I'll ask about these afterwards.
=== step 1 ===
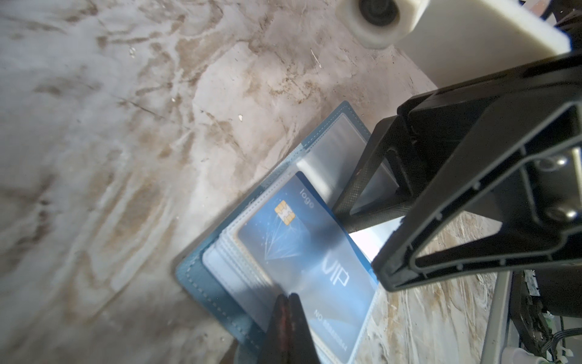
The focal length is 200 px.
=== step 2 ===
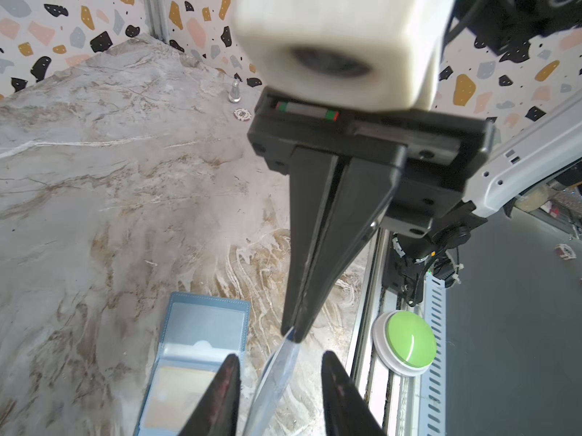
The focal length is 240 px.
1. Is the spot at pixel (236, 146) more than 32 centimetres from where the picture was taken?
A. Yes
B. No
A.
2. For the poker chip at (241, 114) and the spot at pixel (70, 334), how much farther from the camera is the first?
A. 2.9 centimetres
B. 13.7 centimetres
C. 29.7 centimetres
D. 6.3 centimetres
C.
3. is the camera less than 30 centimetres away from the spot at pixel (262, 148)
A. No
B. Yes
B.
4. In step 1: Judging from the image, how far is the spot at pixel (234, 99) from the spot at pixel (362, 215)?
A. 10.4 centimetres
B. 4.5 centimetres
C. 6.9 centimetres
A.
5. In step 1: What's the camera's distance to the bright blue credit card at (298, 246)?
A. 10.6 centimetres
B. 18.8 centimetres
A.
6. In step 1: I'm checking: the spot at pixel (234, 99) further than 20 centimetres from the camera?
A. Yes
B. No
B.
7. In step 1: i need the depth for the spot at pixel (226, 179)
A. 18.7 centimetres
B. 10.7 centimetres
B.
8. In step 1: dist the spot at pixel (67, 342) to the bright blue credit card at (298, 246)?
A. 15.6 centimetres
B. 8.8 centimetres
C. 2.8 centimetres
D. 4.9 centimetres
B.
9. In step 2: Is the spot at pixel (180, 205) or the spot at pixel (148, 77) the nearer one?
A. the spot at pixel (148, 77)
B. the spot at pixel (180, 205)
B.
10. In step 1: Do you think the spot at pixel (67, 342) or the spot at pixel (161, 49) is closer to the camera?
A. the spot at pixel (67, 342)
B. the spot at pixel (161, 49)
A.
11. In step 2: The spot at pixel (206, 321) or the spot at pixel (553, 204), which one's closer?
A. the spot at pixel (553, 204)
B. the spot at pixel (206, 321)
B.
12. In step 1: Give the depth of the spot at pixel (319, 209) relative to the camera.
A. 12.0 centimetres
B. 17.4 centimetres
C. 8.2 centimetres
A.
